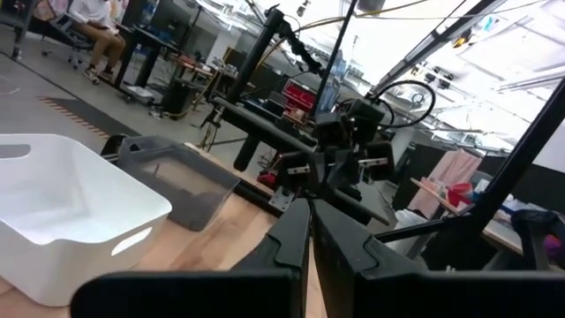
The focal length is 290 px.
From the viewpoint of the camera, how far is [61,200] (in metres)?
0.374

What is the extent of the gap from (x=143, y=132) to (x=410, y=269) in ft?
11.777

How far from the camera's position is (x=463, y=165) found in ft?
11.438

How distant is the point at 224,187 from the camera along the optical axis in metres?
0.601

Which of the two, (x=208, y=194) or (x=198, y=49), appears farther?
(x=198, y=49)

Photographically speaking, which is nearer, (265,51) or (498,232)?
(265,51)

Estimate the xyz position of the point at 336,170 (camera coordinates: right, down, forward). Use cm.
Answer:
(7.8, 1.2, 43.1)

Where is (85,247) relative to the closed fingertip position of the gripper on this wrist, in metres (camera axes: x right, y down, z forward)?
(-0.179, 0.054, 0.130)

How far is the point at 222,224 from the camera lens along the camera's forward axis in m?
0.544

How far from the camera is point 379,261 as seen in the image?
0.203 feet

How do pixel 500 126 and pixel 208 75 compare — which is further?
pixel 208 75

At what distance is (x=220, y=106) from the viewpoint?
43.56 inches

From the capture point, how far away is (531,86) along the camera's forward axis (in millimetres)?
3523

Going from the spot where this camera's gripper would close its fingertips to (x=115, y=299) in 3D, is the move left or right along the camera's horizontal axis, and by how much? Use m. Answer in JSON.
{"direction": "left", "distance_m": 0.031}

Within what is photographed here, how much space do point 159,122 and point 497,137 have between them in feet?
15.614

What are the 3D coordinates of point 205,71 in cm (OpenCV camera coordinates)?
(-130.7, -148.6, 467.4)

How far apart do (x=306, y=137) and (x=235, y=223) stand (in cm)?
58.5

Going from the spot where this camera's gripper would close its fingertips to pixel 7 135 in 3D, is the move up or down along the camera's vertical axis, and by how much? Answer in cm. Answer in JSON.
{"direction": "up", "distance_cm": 4.9}

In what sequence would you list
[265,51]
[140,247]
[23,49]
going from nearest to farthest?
[140,247] < [265,51] < [23,49]

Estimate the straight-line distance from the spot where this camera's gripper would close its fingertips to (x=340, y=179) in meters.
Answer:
0.330

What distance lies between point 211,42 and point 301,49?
4096 mm

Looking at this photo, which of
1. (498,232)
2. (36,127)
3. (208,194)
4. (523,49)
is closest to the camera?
(208,194)

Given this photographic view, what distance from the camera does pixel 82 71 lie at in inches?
166.67

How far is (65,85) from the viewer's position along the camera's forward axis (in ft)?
11.043

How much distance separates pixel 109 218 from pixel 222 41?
4.931m

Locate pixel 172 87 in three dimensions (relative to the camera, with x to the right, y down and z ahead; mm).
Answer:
(-1651, -1098, 4182)

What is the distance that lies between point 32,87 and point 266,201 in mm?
3391
